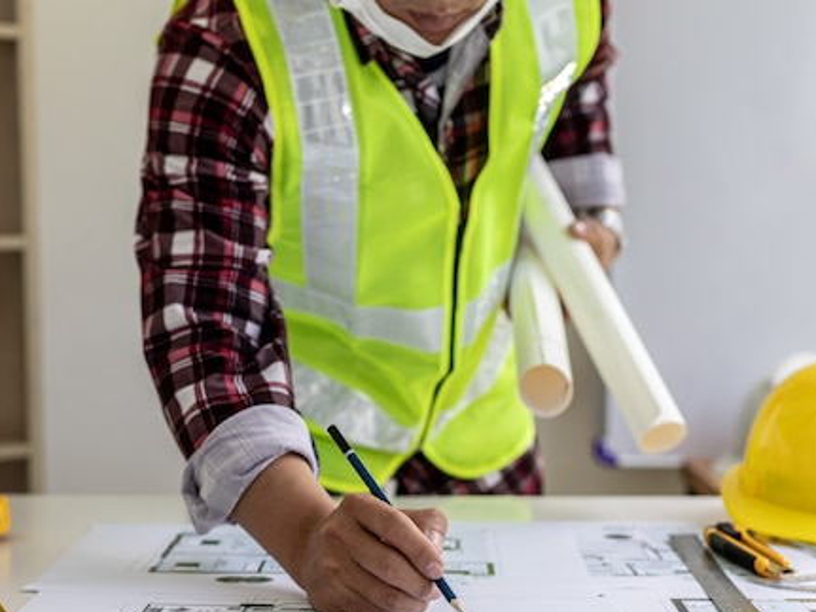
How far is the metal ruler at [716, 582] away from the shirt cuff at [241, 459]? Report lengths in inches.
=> Looks like 13.3 inches.
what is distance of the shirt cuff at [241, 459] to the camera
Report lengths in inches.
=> 59.6 inches from the camera.
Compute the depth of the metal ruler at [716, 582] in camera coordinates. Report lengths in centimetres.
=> Looks like 151.2 centimetres.
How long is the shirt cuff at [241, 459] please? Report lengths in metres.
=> It comes to about 0.100 metres.
